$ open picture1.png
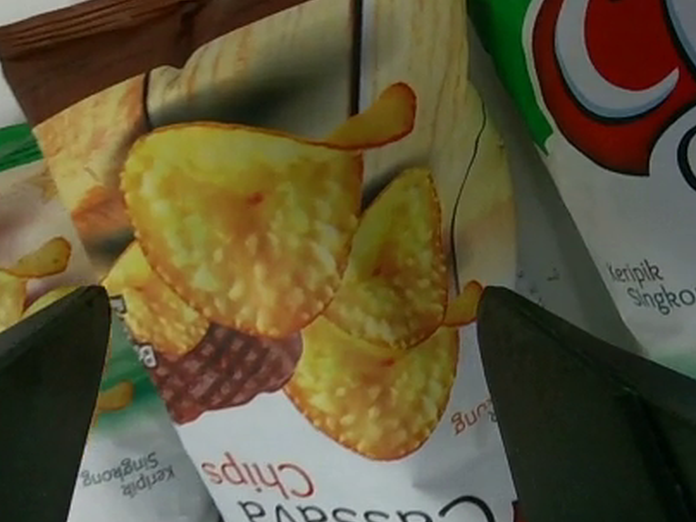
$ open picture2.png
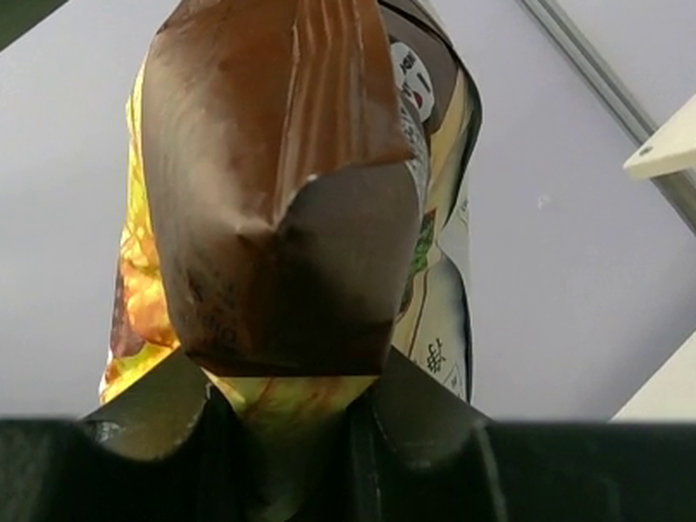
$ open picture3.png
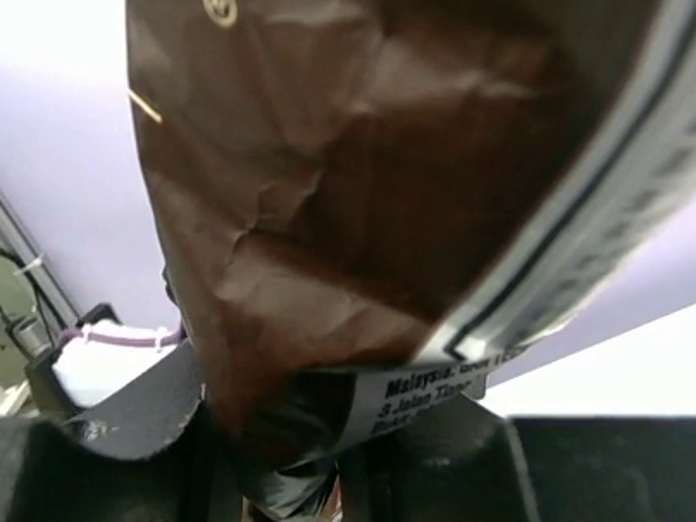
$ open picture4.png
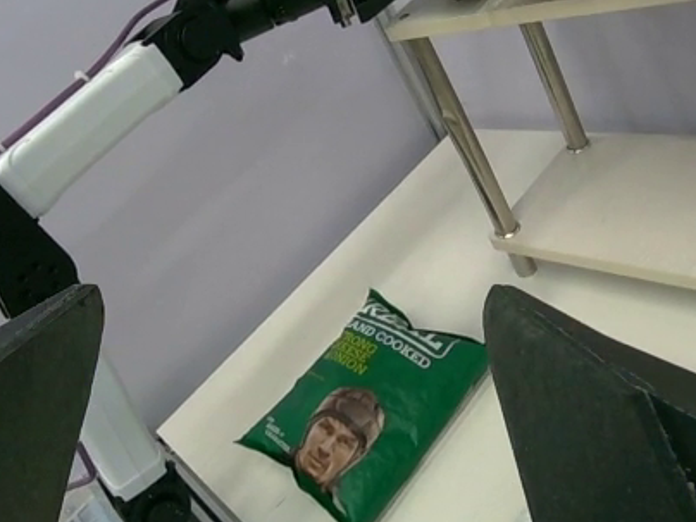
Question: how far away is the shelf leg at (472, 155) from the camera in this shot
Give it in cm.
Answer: 73.0

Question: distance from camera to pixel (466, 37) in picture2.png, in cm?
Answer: 98.2

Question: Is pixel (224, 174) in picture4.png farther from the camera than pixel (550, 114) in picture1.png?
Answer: Yes.

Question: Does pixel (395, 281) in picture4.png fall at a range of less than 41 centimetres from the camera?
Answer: No.

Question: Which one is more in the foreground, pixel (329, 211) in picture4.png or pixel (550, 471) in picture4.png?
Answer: pixel (550, 471) in picture4.png

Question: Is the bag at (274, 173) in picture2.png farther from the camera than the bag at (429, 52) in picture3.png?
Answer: Yes.

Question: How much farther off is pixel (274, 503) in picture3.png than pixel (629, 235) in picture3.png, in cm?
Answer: 3.5

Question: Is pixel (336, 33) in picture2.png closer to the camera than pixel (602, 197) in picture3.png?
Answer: No.

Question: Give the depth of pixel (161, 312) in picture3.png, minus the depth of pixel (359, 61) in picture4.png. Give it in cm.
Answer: -26.5

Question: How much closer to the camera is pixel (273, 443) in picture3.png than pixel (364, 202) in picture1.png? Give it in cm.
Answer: 8.5

